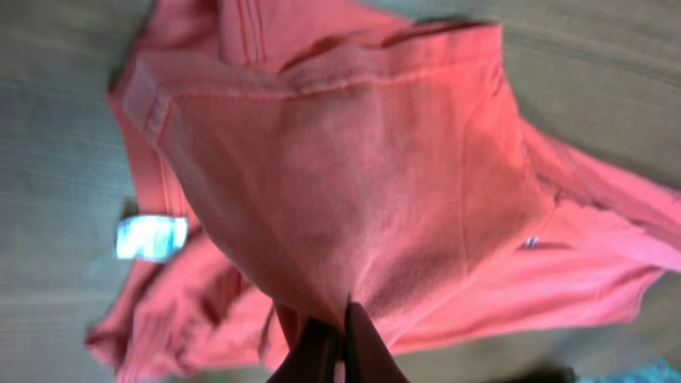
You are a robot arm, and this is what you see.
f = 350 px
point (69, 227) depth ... 0.182 m.
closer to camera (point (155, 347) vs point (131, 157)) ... Point (131, 157).
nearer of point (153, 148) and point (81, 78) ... Point (81, 78).
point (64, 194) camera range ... 0.172 m.
